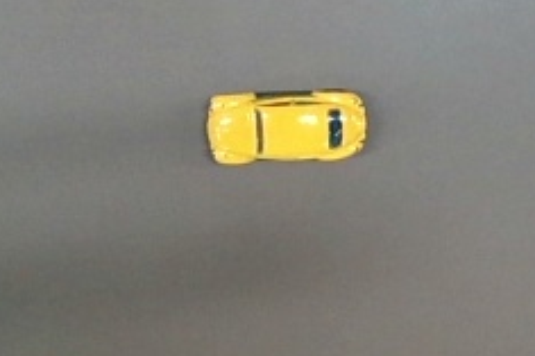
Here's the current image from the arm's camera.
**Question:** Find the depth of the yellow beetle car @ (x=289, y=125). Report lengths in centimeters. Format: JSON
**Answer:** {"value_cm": 56.0}

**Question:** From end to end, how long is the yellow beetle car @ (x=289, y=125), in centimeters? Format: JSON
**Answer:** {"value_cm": 10.2}

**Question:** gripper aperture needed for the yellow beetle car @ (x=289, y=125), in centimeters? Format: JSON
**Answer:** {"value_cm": 4.4}

